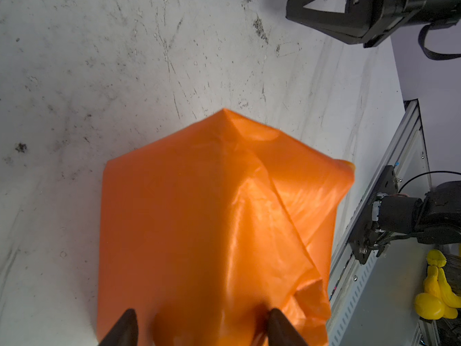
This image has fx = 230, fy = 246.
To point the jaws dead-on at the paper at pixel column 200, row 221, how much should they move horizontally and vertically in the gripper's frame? left: 0.1 centimeters; up: 4.3 centimeters
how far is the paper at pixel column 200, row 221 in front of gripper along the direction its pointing approximately 0.6 centimeters
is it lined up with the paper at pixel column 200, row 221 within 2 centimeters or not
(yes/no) no
